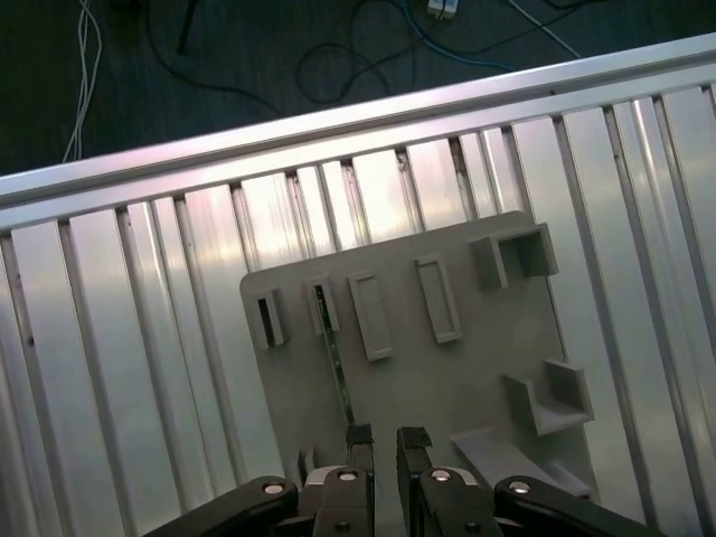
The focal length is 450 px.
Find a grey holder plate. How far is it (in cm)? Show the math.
Pixel: (446, 280)
Edges: (272, 417), (561, 349)
Size in the image = sqrt((561 - 272)^2 + (417 - 349)^2) = 297 px
Real size: about 20.5 cm
Depth = focal length * real size / size in the image = 450 * 20.5 / 297 = 31.1 cm
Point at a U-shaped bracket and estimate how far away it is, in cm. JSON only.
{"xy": [547, 394], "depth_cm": 30.5}
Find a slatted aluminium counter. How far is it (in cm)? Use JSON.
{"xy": [133, 337], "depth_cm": 30.1}
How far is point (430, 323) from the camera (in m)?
0.304
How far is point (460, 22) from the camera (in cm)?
117.5
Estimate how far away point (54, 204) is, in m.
0.300
